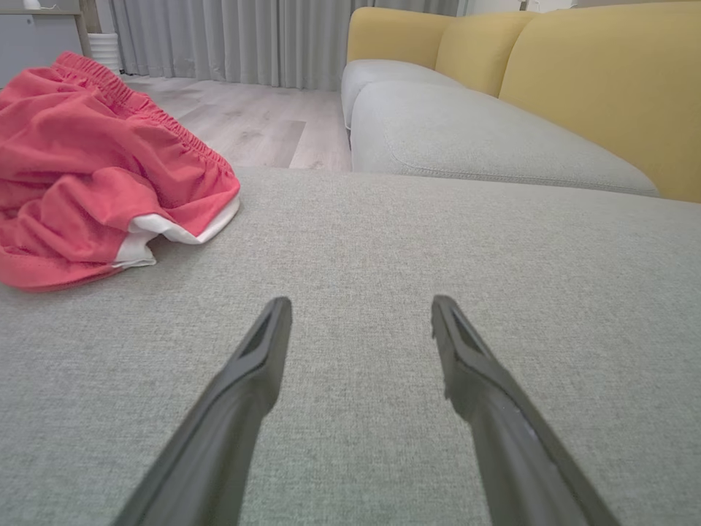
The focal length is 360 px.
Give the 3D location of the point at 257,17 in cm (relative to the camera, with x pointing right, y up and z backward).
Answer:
(-81.9, 216.4, -321.4)

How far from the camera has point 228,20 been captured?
3.21 m

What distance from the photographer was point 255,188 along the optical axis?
0.36 meters

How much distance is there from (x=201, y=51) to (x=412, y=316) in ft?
12.93

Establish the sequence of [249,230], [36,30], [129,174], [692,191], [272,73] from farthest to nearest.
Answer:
[272,73]
[36,30]
[692,191]
[249,230]
[129,174]

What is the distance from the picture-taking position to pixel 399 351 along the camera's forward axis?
0.619 feet

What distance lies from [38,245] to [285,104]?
110.23 inches

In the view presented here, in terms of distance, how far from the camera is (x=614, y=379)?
182mm

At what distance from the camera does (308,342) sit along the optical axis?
0.19 metres

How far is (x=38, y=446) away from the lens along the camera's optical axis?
14.0cm

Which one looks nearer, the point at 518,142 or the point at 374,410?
the point at 374,410

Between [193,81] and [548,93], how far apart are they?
3.21 meters

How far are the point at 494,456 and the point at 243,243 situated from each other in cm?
22.8

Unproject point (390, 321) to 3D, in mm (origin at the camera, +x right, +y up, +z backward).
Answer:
(23, -34, -205)

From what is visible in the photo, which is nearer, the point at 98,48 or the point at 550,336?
the point at 550,336

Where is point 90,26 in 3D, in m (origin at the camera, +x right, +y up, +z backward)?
(-1.874, 1.710, -2.597)

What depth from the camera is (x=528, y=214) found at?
1.114 ft

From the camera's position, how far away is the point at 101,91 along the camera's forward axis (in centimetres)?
26.4

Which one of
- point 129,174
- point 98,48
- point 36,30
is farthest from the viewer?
point 98,48

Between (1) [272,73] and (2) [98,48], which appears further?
(1) [272,73]

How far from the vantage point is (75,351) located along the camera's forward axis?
0.581ft

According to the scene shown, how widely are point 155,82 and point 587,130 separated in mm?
3403

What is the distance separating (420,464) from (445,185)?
1.050 ft
